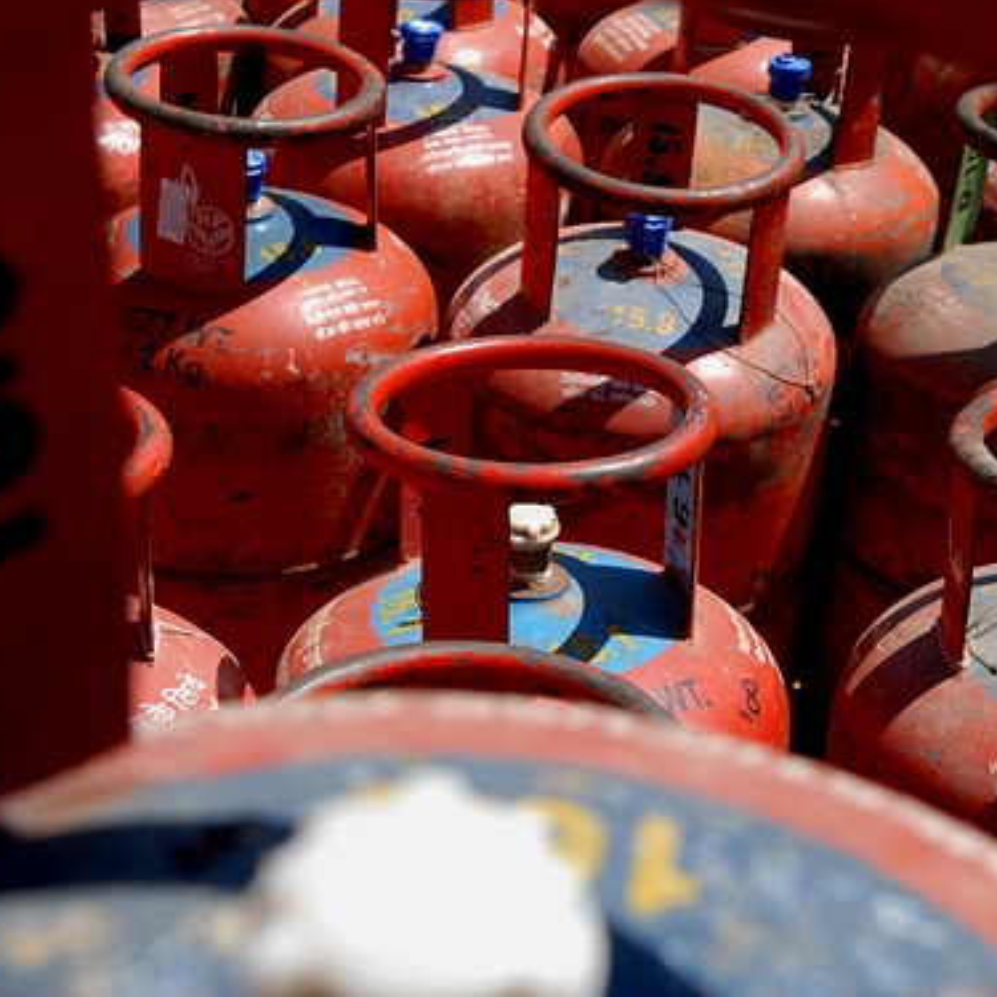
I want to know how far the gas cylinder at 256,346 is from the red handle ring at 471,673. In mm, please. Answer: 616 millimetres
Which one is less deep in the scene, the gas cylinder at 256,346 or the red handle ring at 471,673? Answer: The red handle ring
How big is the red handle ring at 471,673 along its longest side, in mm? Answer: 224 millimetres
